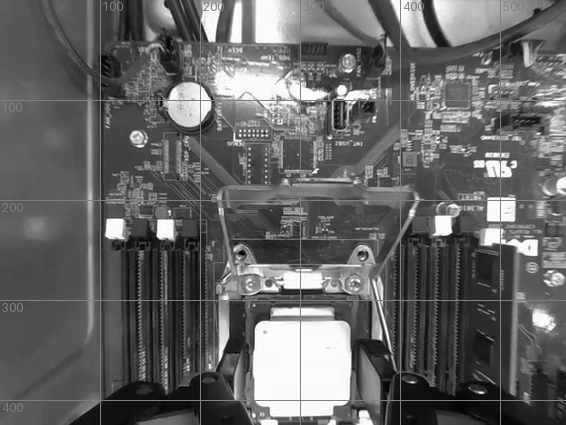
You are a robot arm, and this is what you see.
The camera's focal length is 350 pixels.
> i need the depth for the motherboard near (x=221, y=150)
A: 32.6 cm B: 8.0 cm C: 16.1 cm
C
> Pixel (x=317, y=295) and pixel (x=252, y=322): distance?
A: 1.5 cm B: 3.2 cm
B
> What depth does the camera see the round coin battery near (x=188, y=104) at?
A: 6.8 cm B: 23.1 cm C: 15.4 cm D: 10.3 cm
C
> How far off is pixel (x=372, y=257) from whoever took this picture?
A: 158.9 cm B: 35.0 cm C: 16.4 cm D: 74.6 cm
C
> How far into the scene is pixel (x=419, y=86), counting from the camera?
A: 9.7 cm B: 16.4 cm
B
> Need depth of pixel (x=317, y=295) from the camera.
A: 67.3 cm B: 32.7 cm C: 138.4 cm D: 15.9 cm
D
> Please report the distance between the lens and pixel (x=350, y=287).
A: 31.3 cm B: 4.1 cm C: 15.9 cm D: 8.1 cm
C
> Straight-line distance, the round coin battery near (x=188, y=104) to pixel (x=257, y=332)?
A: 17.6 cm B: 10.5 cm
B
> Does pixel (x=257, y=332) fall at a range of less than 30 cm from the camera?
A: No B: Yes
B
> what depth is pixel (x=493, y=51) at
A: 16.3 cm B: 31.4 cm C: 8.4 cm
A
